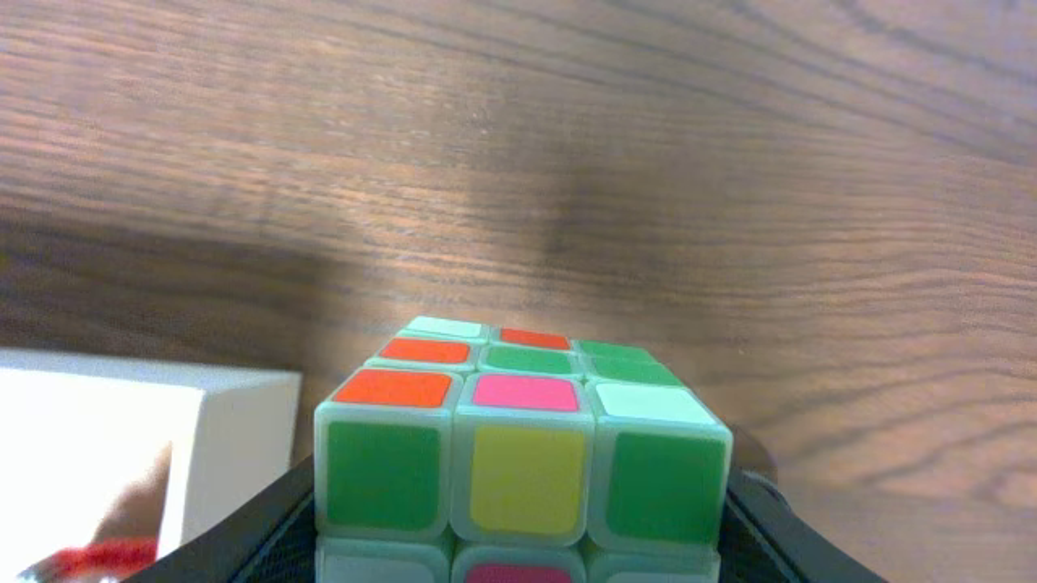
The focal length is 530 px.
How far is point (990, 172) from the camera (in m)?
0.295
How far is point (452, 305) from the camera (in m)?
0.252
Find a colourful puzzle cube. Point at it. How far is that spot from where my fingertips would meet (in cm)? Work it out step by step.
Where the fingertips would meet: pixel (512, 482), depth ≈ 9.5 cm
Colourful puzzle cube: pixel (524, 418), depth ≈ 6.8 cm
Ahead = object depth - fingertip depth = 6.8 - 9.5 = -2.7 cm
Right of the fingertips ≈ 0.2 cm
Down from the fingertips ≈ -1.8 cm
Distance = √(ahead² + right² + down²) = √((-2.7)² + 0.2² + (-1.8)²) = 3.3 cm
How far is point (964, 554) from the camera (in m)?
0.267
